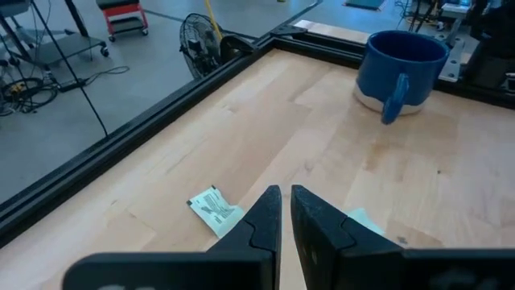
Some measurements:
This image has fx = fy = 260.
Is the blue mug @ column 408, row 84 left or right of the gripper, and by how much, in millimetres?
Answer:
178 mm right
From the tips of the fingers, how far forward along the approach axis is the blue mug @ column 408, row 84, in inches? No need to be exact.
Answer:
approx. 10 in
